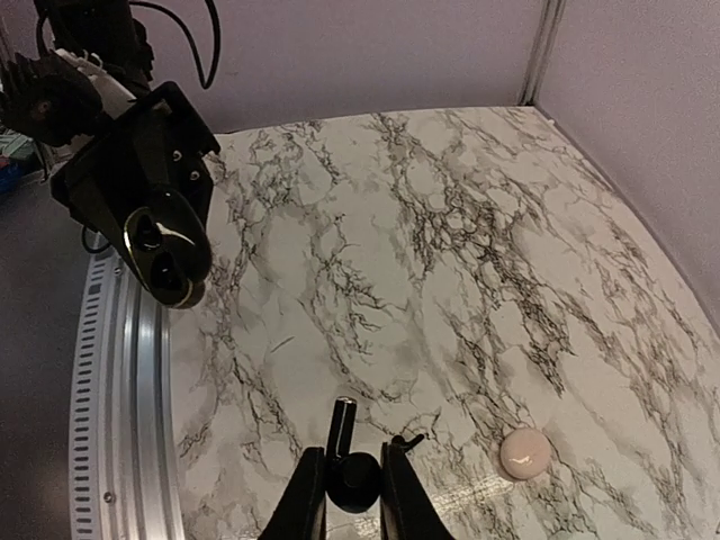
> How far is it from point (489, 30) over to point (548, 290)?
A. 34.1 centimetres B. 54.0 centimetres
B
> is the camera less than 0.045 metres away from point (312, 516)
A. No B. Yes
A
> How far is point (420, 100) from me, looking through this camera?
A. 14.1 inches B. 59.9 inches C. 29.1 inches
C
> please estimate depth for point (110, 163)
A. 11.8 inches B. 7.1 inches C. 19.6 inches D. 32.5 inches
B
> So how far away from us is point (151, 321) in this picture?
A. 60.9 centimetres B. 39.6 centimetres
B
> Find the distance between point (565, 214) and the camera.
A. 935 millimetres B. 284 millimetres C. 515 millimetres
C
